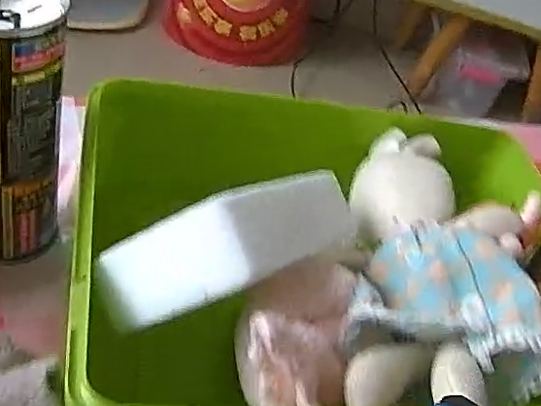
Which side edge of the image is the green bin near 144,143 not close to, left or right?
right
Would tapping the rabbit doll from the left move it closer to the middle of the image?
no
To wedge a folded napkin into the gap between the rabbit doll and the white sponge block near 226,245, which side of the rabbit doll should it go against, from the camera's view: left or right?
left
